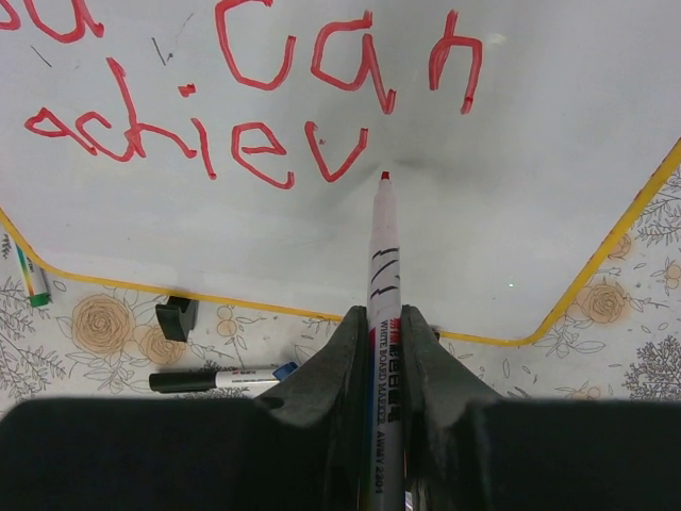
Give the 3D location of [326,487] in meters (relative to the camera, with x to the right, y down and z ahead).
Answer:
(-0.002, 0.029, 0.058)

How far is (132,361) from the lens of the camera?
312 millimetres

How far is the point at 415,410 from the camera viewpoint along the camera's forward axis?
75 millimetres

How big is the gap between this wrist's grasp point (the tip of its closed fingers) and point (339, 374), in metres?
0.060

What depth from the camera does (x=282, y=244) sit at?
234 mm

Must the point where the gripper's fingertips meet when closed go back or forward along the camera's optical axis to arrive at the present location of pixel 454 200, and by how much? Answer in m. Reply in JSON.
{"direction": "forward", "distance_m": 0.044}

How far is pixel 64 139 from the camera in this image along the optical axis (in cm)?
20.2

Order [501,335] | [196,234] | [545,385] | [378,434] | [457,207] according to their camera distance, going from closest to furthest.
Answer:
[378,434], [457,207], [196,234], [501,335], [545,385]

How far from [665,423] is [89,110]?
20.9cm

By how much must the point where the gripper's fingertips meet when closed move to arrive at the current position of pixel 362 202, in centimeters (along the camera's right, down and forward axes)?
(-0.4, -4.3, 5.4)

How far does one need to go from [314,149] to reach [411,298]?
0.356 feet

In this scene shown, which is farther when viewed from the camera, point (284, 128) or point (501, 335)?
point (501, 335)

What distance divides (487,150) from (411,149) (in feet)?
0.095

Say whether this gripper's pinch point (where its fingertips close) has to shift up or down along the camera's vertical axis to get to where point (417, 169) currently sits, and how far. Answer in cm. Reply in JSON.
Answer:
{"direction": "up", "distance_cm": 5.4}

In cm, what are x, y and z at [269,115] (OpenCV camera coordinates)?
(-2.6, -5.2, 17.5)

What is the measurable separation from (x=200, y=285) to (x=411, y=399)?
0.213 metres

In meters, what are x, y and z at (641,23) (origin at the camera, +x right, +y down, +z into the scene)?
(0.089, -0.069, 0.127)

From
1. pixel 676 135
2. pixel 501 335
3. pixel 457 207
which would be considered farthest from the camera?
pixel 501 335

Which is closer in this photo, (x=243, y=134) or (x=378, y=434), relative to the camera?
(x=378, y=434)

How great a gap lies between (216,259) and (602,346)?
252mm

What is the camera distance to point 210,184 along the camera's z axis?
0.209m

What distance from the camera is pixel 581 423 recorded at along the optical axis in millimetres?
31

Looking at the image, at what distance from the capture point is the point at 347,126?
17.2cm

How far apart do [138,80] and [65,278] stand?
164mm

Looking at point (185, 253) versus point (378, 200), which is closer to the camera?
point (378, 200)

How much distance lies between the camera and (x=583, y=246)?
0.201 m

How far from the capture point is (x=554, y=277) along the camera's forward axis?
0.725 ft
